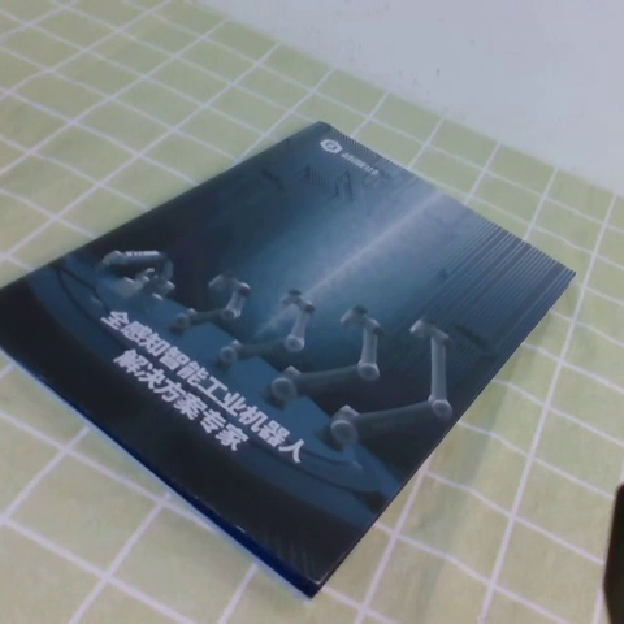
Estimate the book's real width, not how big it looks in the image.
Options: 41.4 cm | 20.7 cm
20.7 cm
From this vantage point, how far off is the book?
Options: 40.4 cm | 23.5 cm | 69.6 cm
40.4 cm
